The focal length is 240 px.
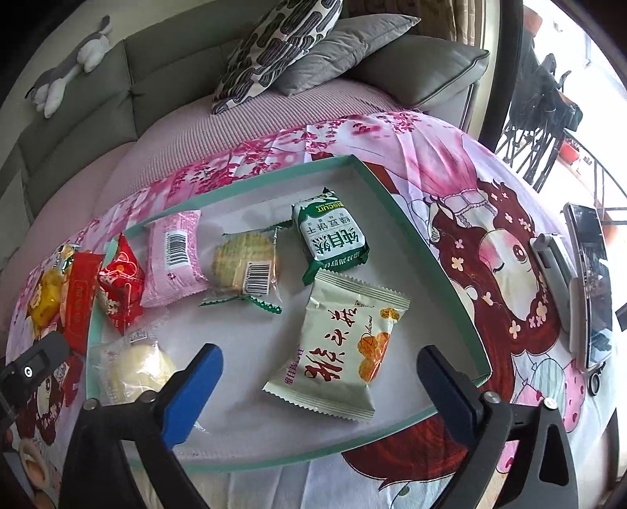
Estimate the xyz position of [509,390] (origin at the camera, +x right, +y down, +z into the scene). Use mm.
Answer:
(139, 83, 118)

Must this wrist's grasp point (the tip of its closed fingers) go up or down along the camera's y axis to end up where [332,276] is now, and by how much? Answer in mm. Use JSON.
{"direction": "up", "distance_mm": 36}

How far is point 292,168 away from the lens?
221 millimetres

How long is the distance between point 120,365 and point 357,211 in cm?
22.7

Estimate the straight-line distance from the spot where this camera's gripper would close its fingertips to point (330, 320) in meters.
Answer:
0.02

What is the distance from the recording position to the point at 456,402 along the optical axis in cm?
6.7

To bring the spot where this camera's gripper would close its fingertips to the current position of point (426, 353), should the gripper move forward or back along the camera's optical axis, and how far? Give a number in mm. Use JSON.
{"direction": "back", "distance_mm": 36}

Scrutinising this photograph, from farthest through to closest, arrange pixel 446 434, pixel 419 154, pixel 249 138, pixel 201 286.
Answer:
pixel 249 138
pixel 419 154
pixel 201 286
pixel 446 434

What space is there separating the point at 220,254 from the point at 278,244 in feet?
0.17

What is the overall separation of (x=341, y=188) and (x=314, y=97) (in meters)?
0.32

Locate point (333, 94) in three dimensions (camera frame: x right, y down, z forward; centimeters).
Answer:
(3.3, -38.2, 40.3)

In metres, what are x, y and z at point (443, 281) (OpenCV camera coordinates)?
(0.084, 0.004, 0.145)

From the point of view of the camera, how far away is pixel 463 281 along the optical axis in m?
0.17

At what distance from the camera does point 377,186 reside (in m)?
0.20

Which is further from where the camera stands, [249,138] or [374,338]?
[249,138]

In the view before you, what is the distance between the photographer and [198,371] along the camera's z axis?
0.08 m

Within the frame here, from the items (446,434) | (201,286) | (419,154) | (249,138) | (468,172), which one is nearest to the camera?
(446,434)

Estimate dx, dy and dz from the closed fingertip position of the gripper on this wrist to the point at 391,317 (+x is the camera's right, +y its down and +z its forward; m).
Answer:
(0.045, -0.011, 0.015)

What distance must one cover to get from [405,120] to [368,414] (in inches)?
16.50

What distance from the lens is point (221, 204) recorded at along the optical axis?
0.744 ft

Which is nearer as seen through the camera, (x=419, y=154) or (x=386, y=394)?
(x=386, y=394)

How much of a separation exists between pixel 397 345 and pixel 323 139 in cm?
29.2

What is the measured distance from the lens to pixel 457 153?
0.27 m

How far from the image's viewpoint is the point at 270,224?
0.22m

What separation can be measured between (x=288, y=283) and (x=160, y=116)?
925 millimetres

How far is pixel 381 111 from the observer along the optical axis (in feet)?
1.31

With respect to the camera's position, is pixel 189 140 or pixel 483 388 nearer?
pixel 483 388
